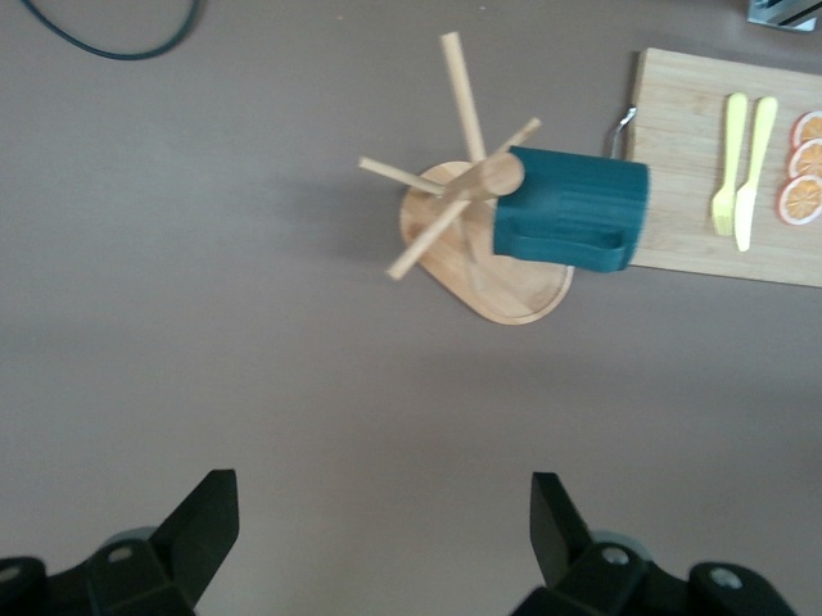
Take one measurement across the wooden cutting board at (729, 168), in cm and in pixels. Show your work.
Real size ≈ 23.8 cm
Opposite edges: (717, 273), (741, 64)
Apparent size = √((741 - 717)² + (273 - 64)²) = 210 px
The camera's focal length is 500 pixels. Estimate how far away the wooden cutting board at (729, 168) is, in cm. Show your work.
Distance from the camera = focal length · real size / apparent size = 500 · 23.8 / 210 = 56.7 cm
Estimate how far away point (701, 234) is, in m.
0.586
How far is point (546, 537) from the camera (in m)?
0.132
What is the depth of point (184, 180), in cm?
54.2
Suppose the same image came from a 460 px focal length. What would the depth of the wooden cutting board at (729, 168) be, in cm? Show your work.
Distance from the camera = focal length · real size / apparent size = 460 · 23.8 / 210 = 52.1 cm
